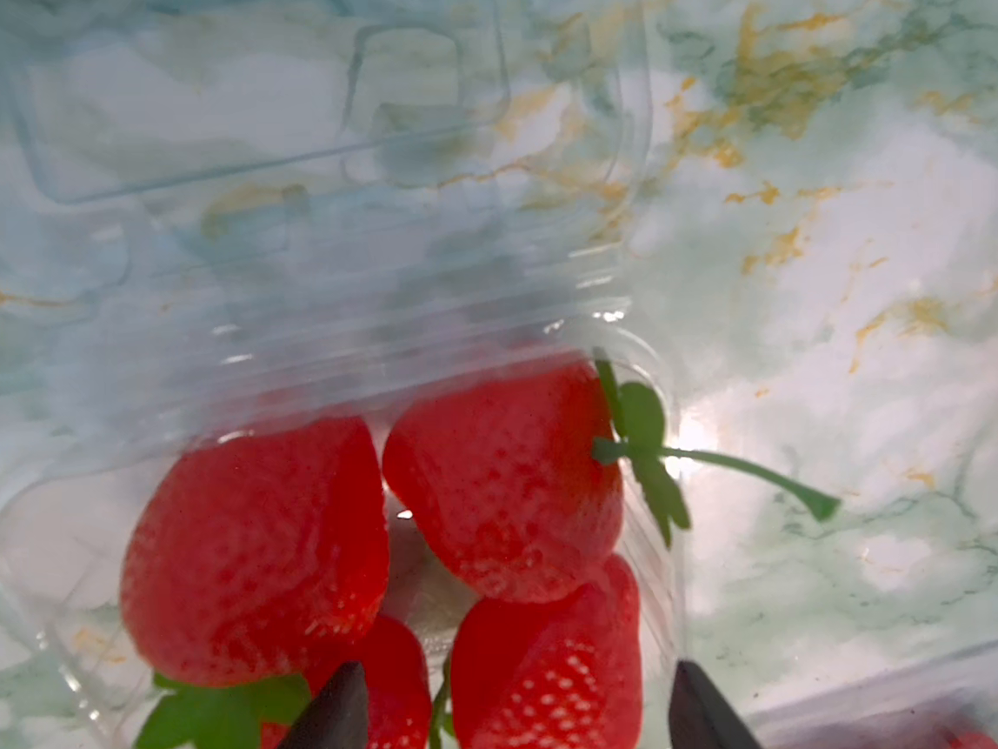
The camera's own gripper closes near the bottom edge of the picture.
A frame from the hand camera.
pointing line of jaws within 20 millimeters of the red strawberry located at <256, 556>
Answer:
no
